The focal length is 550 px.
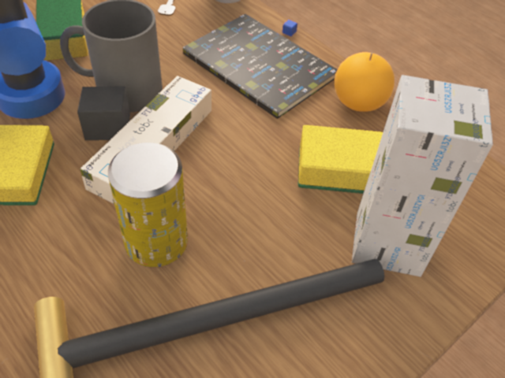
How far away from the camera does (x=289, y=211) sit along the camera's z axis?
622 millimetres

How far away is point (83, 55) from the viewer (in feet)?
2.547

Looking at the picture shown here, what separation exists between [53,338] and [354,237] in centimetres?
31.8

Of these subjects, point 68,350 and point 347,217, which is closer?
point 68,350

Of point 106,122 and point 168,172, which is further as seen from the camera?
point 106,122

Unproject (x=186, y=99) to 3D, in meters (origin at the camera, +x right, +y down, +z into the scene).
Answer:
(-0.081, -0.110, 0.679)

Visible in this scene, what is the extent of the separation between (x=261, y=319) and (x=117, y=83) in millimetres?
338

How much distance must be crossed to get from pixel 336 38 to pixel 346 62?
1.297m

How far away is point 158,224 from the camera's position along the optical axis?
0.510 meters

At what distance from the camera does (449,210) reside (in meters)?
0.489

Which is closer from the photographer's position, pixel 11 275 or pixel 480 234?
pixel 11 275

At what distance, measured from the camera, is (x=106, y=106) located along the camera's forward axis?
646 millimetres

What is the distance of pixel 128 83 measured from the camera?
26.66 inches

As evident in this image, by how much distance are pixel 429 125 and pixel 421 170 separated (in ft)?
0.143

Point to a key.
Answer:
(167, 9)

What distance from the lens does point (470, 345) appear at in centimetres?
122.4

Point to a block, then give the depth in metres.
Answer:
(102,112), 0.642 metres

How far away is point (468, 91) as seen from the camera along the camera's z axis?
0.461 meters

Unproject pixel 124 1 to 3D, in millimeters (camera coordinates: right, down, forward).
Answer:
(-157, -230, 681)
